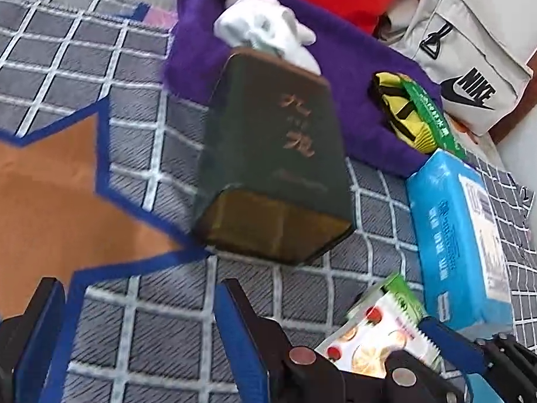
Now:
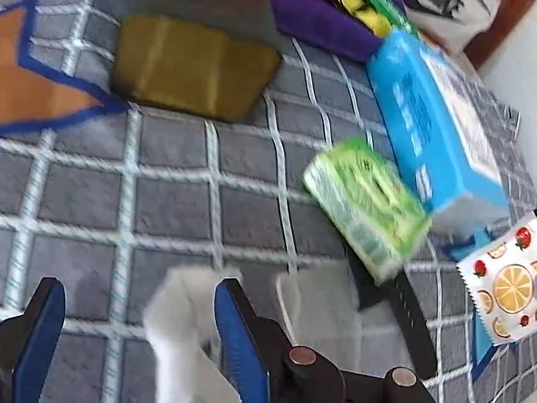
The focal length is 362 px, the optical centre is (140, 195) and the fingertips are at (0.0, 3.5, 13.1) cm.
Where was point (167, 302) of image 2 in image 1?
out of view
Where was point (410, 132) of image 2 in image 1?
[439, 256]
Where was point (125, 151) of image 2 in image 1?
[204, 299]
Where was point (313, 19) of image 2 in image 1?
[366, 140]
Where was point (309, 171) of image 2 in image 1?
[352, 308]
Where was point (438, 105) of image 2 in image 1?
[467, 233]
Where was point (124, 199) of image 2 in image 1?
[203, 347]
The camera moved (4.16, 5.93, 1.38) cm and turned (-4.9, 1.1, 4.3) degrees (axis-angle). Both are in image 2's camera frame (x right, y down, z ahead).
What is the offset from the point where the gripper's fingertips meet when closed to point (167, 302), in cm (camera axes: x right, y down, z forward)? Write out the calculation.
Same point in image 1: out of view, so can't triangulate
Depth ≈ 13.7 cm
Right of the camera ≈ 1.1 cm
Down from the camera ≈ 4.2 cm
From the fingertips = (right, down, depth) - fingertips = (1.1, 4.2, 13.7) - (0.0, 3.5, 13.1) = (1.1, 0.7, 0.6) cm
Between the fingers? yes
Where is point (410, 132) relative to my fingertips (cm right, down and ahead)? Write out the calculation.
Same point in image 1: (439, 256)
Lens distortion: too large to triangulate
Depth ≈ 20.8 cm
Right of the camera ≈ 19.8 cm
Down from the camera ≈ -4.6 cm
From the fingertips = (right, down, depth) - fingertips = (19.8, -4.6, 20.8) - (0.0, 3.5, 13.1) = (19.8, -8.1, 7.7) cm
Between the fingers? no
